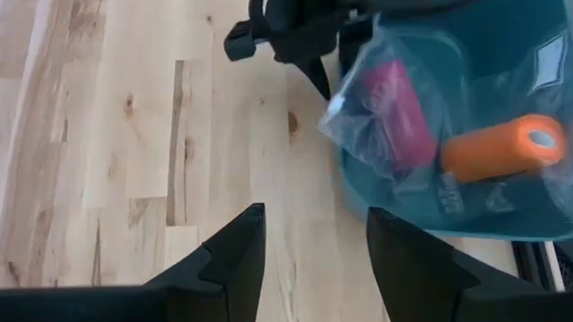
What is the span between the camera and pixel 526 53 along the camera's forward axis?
0.317 meters

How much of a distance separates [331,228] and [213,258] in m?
0.277

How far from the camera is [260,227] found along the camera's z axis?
9.1 centimetres

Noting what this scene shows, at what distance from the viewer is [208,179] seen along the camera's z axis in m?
0.346

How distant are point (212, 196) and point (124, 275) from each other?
114 millimetres

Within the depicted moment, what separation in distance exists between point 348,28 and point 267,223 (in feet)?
0.655

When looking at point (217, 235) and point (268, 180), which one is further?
point (268, 180)

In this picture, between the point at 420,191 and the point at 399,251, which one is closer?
the point at 399,251

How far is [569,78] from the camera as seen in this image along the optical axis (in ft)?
0.877

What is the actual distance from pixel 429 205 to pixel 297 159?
14.5cm

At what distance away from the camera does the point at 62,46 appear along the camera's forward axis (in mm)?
389

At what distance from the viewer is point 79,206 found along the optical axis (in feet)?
1.105

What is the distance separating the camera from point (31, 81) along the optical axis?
0.376 m

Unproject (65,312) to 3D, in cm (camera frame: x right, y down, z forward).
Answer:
(-2.4, 1.7, 3.5)

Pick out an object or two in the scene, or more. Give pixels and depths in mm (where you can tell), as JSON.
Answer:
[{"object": "pink bandage roll", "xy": [397, 108]}, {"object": "orange roll", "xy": [503, 146], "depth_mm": 276}]

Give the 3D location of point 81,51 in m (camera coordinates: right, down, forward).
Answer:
(-0.245, -0.131, 0.388)

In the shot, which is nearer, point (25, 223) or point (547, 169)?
point (547, 169)

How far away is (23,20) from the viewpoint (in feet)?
1.306
